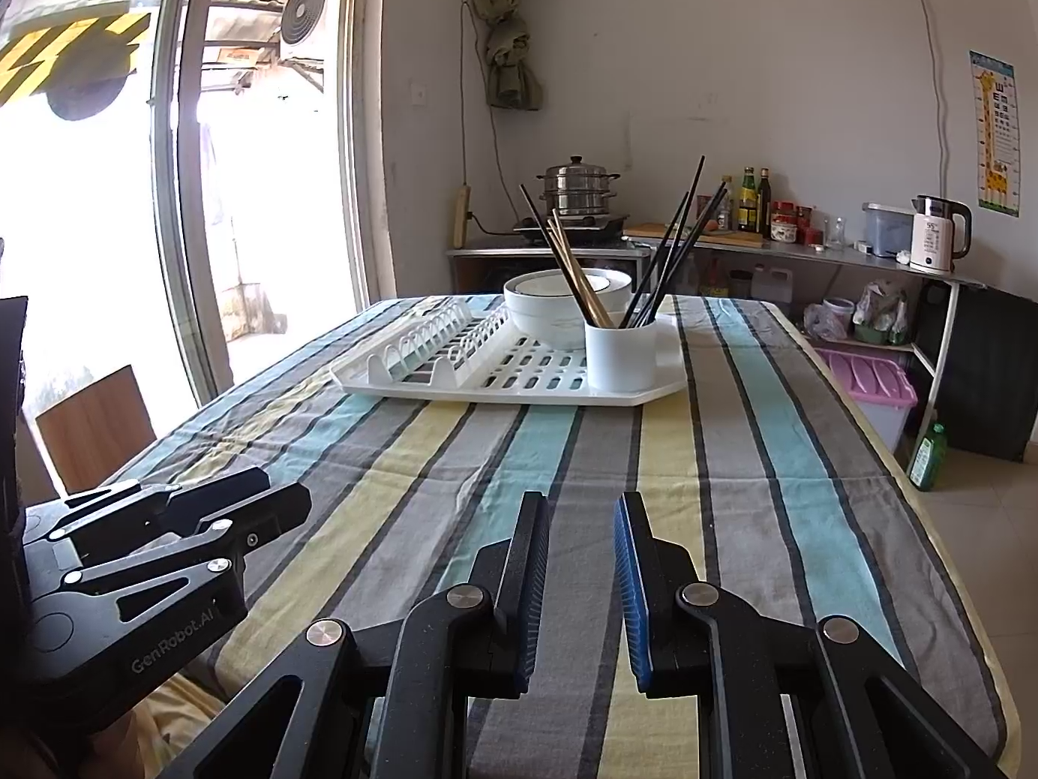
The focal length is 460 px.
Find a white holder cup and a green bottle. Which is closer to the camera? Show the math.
White holder cup: at (619, 356), depth ~ 41.4 cm
Green bottle: at (932, 448), depth ~ 119.5 cm
Comparison: 41.4 < 119.5
Closer to the camera: white holder cup
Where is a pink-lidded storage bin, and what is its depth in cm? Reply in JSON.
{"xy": [878, 383], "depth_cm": 130.9}
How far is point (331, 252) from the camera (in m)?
1.39
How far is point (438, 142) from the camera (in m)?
1.41
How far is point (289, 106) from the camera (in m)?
2.09
